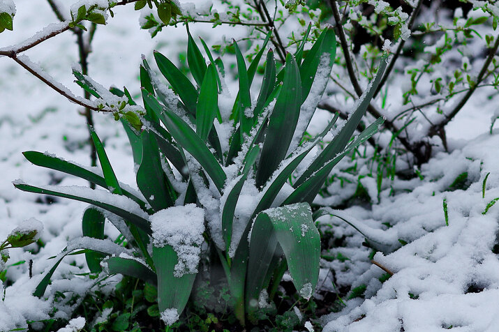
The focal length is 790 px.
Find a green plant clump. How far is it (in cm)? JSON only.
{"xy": [216, 179], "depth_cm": 77.7}
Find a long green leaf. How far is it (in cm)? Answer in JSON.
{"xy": [96, 201], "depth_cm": 77.3}
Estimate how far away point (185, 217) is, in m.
0.77
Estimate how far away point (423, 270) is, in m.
0.82
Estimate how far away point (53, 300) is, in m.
0.86
